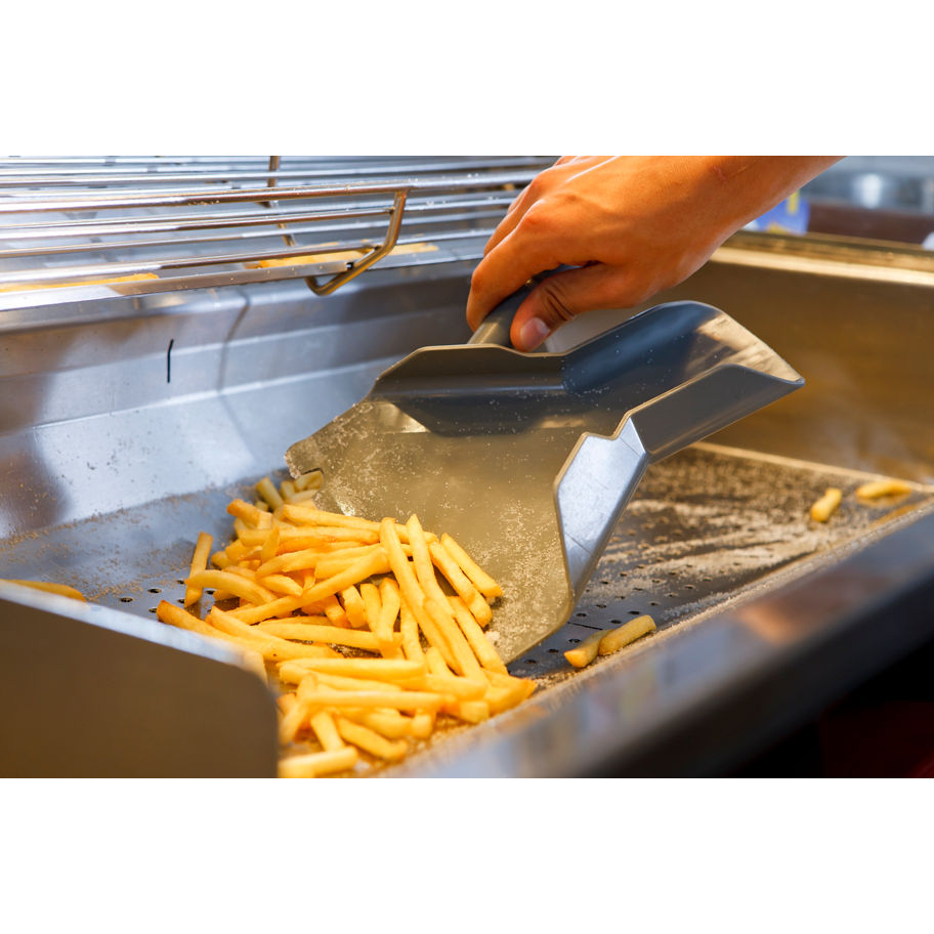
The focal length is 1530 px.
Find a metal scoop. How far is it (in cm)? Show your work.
Location: (540, 443)
Edge pixels: (331, 509), (781, 362)
Span in pixels = √((781 - 331)² + (509 - 362)²) = 473 px
True span ≈ 22.2 cm
Depth = focal length × true span / span in pixels = 1530 × 22.2 / 473 = 71.8 cm
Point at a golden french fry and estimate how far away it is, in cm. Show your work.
Location: (378, 698)
Edge pixels: (307, 696), (452, 701)
Span in pixels = √((452 - 307)² + (701 - 696)²) = 145 px
True span ≈ 5.4 cm
Depth = focal length × true span / span in pixels = 1530 × 5.4 / 145 = 57.0 cm
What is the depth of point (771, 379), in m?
0.686
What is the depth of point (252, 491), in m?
0.786
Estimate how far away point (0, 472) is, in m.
0.690
